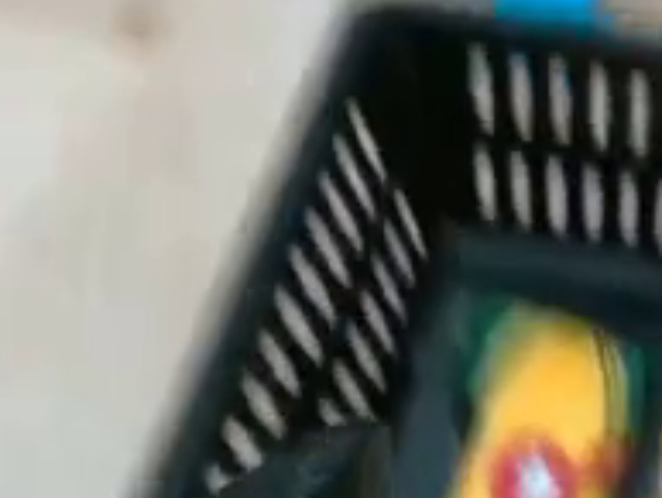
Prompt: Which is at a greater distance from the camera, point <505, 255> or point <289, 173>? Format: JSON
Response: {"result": "point <505, 255>"}

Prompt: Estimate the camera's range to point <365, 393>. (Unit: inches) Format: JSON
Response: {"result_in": 8.0}

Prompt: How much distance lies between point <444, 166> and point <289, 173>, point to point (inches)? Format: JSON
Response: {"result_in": 1.9}

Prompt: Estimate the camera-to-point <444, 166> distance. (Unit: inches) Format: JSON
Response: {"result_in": 8.4}

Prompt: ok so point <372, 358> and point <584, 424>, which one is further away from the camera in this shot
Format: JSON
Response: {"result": "point <372, 358>"}

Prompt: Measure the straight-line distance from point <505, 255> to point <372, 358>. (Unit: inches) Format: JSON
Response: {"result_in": 1.5}

